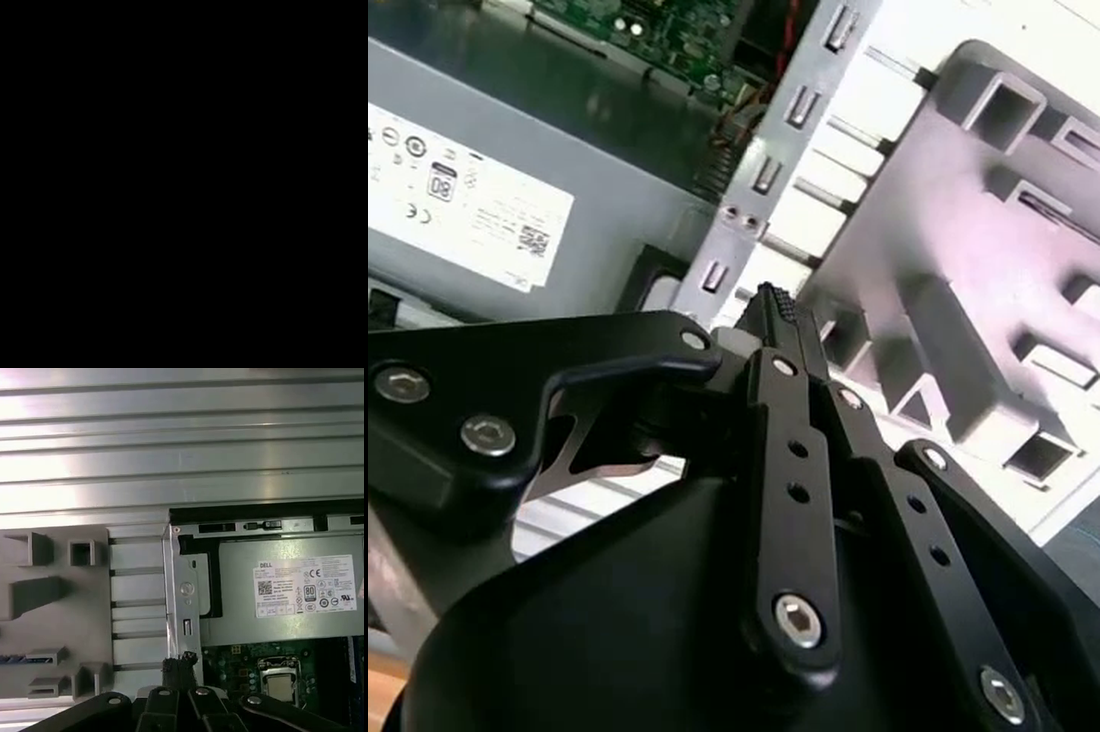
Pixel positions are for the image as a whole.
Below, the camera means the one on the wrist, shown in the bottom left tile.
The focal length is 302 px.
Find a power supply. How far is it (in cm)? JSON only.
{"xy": [229, 615], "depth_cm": 22.2}
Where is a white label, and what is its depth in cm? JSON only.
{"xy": [306, 585], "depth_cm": 22.5}
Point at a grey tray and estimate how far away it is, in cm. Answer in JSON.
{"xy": [88, 618], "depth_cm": 37.0}
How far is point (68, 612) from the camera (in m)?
0.369
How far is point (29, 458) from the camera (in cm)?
38.0
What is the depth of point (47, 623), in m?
0.368
